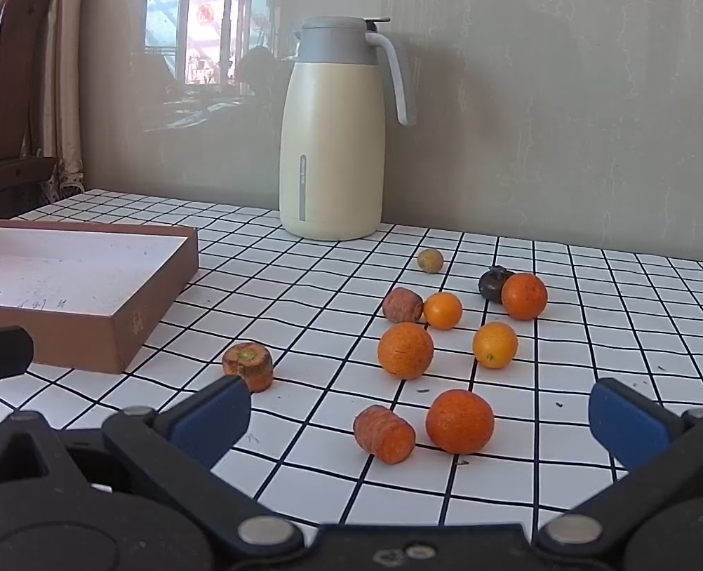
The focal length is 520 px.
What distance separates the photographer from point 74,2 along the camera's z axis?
0.783m

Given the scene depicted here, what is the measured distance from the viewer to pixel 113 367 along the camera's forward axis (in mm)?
363

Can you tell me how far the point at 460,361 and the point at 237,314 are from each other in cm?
20.3

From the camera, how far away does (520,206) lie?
70.3 centimetres

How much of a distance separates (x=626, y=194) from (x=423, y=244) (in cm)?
29.8

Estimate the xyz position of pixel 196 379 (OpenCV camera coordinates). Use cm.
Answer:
(-11.4, 6.9, 36.8)

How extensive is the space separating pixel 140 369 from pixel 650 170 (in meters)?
0.660

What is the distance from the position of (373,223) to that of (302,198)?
0.331 feet

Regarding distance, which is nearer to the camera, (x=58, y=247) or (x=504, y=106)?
(x=58, y=247)

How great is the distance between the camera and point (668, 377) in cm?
36.3

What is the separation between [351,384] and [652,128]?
54.7cm

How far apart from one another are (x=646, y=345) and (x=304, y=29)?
1.724 ft

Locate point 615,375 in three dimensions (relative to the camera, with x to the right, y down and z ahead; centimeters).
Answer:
(20.5, 7.4, 37.2)

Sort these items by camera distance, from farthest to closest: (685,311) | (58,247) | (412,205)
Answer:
(412,205) → (58,247) → (685,311)

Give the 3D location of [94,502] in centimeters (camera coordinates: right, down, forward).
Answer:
(-3.6, 2.9, 6.1)

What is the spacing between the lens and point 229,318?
46.2 cm

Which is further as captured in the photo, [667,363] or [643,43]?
[643,43]

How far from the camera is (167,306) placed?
46.5 cm

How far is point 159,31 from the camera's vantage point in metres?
0.791

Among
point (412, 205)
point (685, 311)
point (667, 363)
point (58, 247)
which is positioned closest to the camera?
point (667, 363)

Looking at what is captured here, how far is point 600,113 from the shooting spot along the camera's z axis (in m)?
0.623

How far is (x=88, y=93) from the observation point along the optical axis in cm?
88.0

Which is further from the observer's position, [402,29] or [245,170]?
[245,170]
